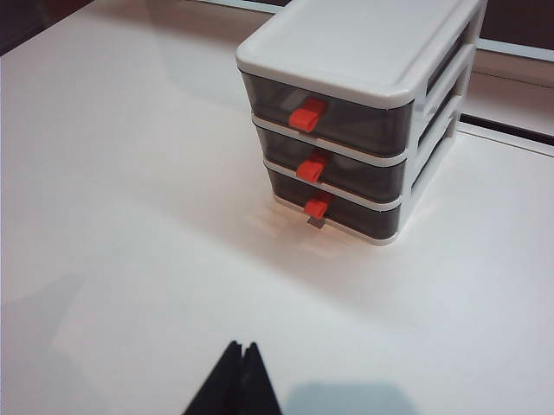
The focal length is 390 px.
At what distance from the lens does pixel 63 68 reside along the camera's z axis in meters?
0.640

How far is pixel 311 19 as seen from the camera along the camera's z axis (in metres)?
0.294

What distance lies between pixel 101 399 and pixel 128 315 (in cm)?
6.7

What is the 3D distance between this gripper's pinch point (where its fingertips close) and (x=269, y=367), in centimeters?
21.5

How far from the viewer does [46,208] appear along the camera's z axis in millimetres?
438

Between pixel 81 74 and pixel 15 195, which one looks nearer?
pixel 15 195

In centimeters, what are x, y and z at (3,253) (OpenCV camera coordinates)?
(-28.7, 4.9, 40.5)

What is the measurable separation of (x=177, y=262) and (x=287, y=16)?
231mm

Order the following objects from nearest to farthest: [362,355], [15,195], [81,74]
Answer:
1. [362,355]
2. [15,195]
3. [81,74]

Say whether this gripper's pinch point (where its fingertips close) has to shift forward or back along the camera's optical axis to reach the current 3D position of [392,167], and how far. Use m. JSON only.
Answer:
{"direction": "forward", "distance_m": 0.177}

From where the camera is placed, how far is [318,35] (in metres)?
0.278

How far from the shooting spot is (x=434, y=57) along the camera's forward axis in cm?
24.1

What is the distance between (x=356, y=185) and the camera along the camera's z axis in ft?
1.023

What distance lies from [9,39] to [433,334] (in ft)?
10.192

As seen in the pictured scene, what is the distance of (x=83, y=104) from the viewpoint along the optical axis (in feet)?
1.849

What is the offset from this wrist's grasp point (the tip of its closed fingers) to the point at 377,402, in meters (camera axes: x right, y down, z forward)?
(0.074, 0.096, 0.173)

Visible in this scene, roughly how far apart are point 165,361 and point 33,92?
510 mm

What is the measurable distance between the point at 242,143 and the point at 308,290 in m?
0.205

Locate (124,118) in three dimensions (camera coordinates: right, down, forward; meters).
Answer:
(-0.210, -0.118, 0.526)

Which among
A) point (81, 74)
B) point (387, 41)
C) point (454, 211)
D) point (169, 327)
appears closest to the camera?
point (387, 41)

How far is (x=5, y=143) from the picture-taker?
0.533m

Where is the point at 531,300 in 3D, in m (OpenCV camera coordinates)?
(0.186, 0.071, 0.296)

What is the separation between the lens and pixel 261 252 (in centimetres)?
35.9

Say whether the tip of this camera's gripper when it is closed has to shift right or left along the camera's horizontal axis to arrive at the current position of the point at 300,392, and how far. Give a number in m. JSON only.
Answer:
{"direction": "right", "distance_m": 0.022}

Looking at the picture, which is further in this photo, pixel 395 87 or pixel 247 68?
pixel 247 68

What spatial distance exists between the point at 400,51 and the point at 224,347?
24.7 cm

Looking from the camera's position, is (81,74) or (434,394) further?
(81,74)
